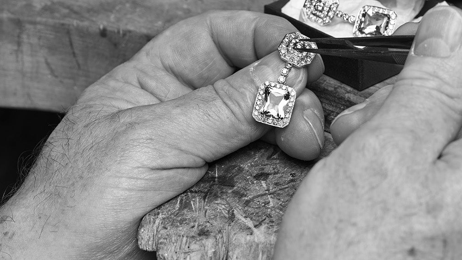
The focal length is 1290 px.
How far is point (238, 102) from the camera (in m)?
0.457
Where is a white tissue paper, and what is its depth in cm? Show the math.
Position in the image: (351, 7)
Opposite edges: (282, 7), (421, 7)
Size in pixels = 421 - 282 = 139 px
Real size ~ 5.6 cm
Distance from the camera = focal length * real size / size in pixels = 1290 * 5.6 / 139 = 52.0 cm
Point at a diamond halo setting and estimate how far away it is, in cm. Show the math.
Position in the image: (278, 91)
Opposite edges: (266, 123), (301, 34)
Size in pixels = sqrt((301 - 266)**2 + (123 - 34)**2) = 96 px
Real size ~ 3.4 cm
Distance from the camera = focal length * real size / size in pixels = 1290 * 3.4 / 96 = 45.7 cm
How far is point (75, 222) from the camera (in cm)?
46.6
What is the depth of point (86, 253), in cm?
47.1
